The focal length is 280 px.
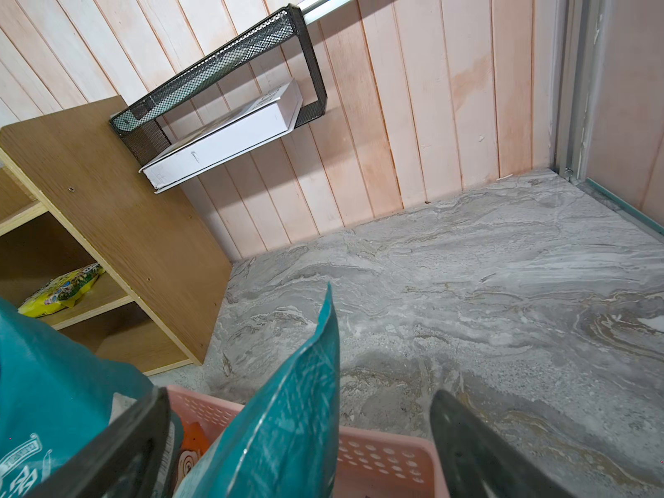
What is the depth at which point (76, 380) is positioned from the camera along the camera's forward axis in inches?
6.86

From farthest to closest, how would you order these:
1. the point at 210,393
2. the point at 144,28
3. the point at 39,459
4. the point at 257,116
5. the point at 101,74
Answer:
1. the point at 101,74
2. the point at 144,28
3. the point at 210,393
4. the point at 257,116
5. the point at 39,459

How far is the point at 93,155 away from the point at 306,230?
0.42 m

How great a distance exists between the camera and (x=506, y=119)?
0.53 metres

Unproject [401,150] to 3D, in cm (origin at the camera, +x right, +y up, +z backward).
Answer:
(13.0, 18.2, -56.3)

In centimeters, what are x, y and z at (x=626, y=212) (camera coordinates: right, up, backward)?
(42.1, 5.0, -45.9)

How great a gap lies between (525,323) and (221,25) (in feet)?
2.02

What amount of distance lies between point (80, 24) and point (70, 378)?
61.2 centimetres

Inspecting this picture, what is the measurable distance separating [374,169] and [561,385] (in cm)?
41.9

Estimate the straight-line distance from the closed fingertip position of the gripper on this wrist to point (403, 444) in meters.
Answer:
0.17

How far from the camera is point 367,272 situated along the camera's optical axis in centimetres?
50.6

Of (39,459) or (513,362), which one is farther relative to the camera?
(513,362)

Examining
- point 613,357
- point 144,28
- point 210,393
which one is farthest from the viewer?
point 144,28

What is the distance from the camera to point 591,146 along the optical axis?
509 millimetres

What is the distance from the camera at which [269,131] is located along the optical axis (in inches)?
15.50

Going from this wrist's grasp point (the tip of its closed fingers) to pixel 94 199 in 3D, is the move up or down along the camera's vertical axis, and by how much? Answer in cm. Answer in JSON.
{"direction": "up", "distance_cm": 11.1}

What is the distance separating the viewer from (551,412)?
0.29m

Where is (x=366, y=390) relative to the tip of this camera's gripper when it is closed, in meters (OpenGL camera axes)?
(0.051, -0.112, -0.255)

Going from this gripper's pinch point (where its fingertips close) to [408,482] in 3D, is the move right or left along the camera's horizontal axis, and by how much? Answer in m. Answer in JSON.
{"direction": "right", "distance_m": 0.077}

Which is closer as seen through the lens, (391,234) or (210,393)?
(210,393)

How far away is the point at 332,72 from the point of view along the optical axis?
0.49 meters

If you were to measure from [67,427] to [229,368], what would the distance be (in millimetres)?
283

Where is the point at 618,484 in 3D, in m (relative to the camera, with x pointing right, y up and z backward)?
(0.216, -0.168, -0.245)

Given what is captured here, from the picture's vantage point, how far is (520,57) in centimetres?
48.4

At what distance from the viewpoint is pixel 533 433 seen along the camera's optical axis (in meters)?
0.28

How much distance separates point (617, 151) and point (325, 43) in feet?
1.56
